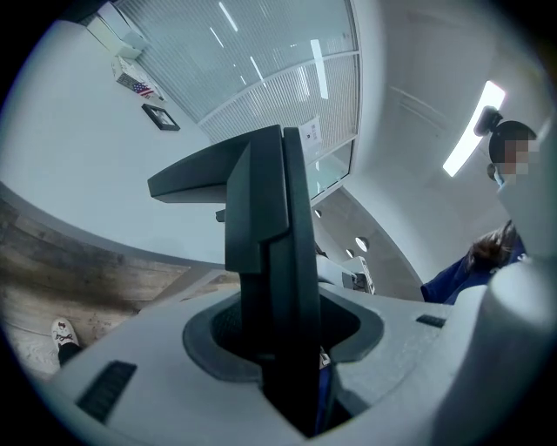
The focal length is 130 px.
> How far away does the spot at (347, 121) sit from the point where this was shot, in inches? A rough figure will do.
About 52 inches.
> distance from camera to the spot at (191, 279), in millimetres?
About 319 millimetres.
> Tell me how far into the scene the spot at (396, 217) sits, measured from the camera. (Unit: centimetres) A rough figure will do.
About 208 centimetres.
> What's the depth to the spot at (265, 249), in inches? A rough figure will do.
About 3 inches.
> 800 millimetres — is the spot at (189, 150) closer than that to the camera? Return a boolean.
True
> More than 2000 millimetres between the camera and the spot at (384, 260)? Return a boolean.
True
